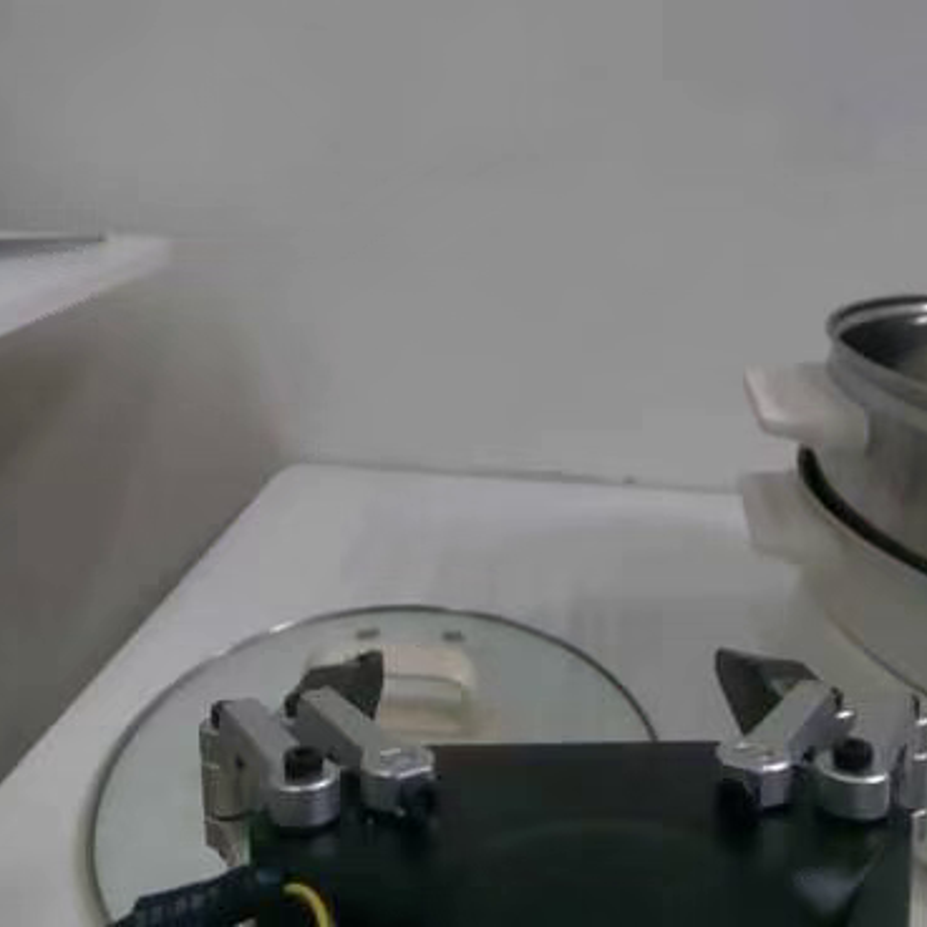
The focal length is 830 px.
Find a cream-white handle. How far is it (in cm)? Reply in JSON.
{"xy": [807, 409], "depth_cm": 37.1}
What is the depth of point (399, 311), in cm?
71.5
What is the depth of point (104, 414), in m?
0.778
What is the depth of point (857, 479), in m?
0.363
